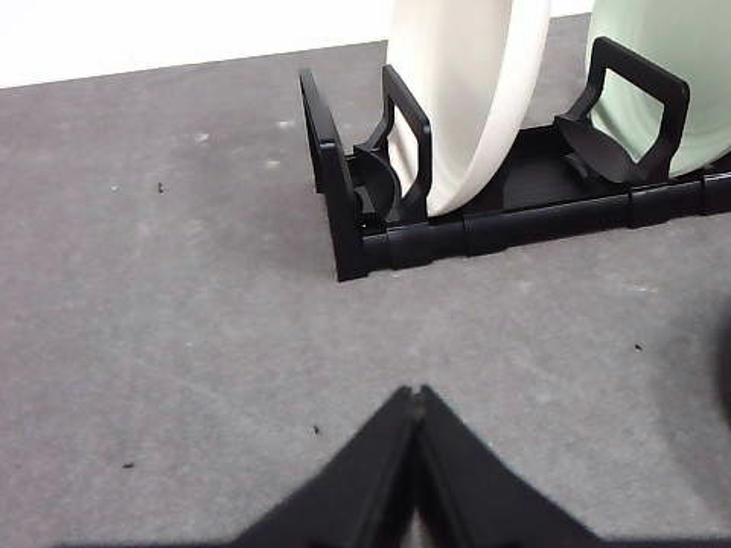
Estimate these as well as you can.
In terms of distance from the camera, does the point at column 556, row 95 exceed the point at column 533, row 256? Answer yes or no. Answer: Yes
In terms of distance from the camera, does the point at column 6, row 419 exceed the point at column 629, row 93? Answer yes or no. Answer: No
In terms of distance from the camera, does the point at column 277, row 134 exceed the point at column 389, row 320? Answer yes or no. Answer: Yes
